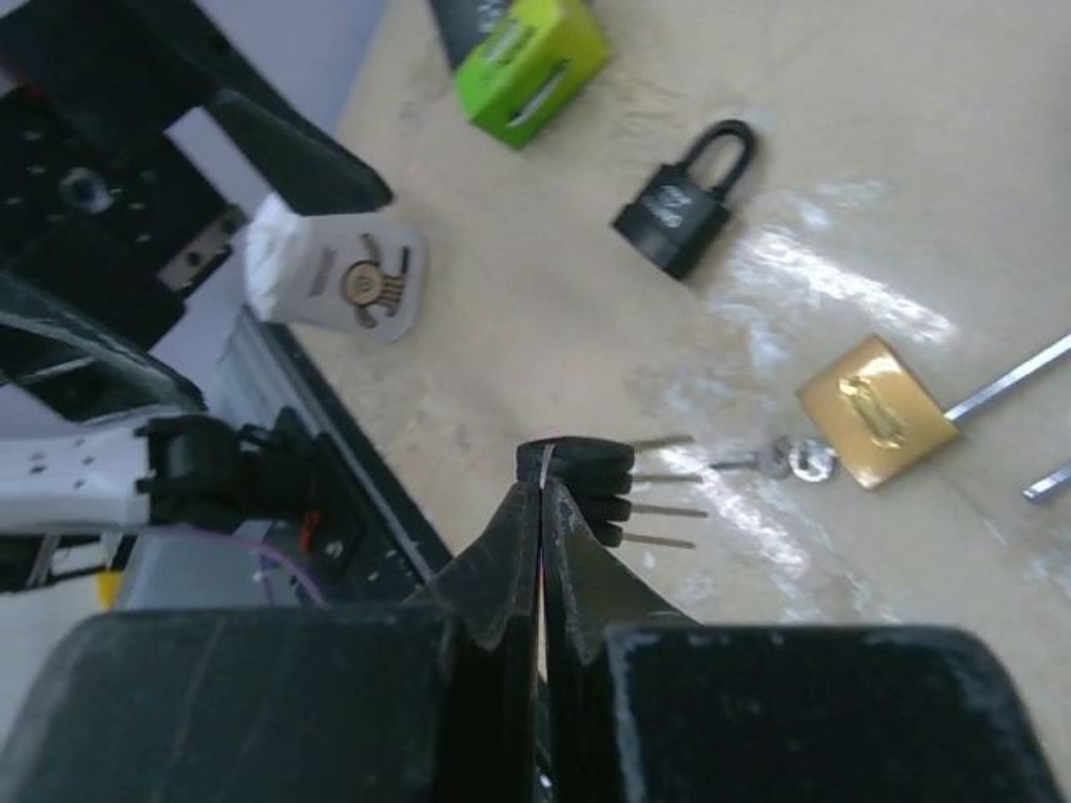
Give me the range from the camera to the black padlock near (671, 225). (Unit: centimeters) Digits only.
36.0
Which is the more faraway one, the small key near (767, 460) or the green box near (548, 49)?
green box
